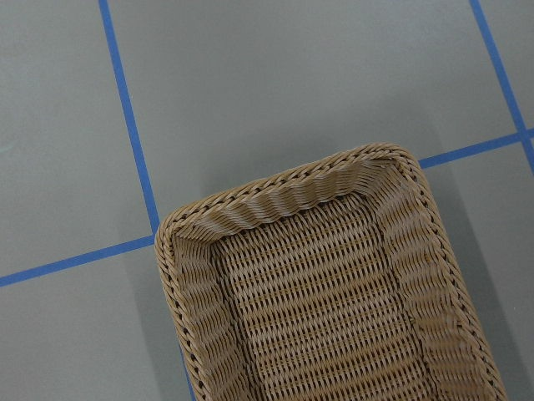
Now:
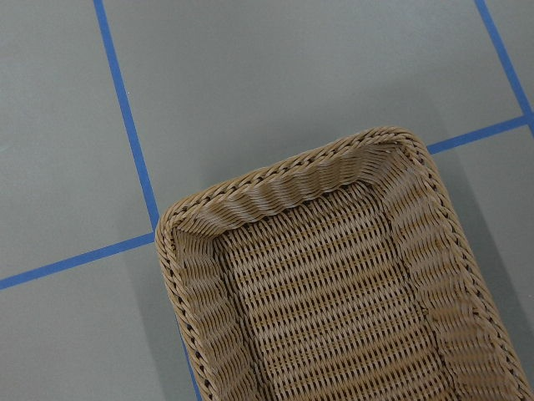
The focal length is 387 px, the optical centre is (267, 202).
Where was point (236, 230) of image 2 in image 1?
[233, 236]
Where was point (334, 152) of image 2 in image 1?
[330, 166]
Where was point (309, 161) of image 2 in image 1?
[305, 174]
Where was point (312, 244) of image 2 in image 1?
[306, 252]
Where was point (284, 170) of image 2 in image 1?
[282, 181]
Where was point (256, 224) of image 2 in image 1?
[253, 231]
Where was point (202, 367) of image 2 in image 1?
[196, 369]
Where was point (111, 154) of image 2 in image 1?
[113, 156]
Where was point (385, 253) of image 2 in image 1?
[376, 263]
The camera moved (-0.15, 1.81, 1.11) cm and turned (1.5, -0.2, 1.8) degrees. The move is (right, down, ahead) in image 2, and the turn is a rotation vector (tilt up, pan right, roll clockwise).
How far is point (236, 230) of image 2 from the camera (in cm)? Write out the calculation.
In image 1: (233, 236)
Lens distortion: small
Corrected for the turn = (233, 236) rotated by (-1.5, 0.2, -1.8) degrees = (236, 247)
Shift in y = 247 - 230 = 17 px
Pixels from centre = 247 - 202 = 45 px
Depth = (focal length * move down - pixels from centre * move ahead) / shift = (387 * 1.81 - 45 * 1.11) / 17 = (700.47 - 49.95) / 17 = 650.52 / 17 = 38.3 cm
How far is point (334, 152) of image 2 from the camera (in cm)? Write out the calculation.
In image 1: (330, 166)
Lens distortion: small
Corrected for the turn = (330, 166) rotated by (-1.5, 0.2, -1.8) degrees = (330, 174)
Shift in y = 174 - 152 = 22 px
Pixels from centre = 174 - 202 = -28 px
Depth = (focal length * move down - pixels from centre * move ahead) / shift = (387 * 1.81 - (-28) * 1.11) / 22 = (700.47 - (-31.08)) / 22 = 731.55 / 22 = 33.3 cm
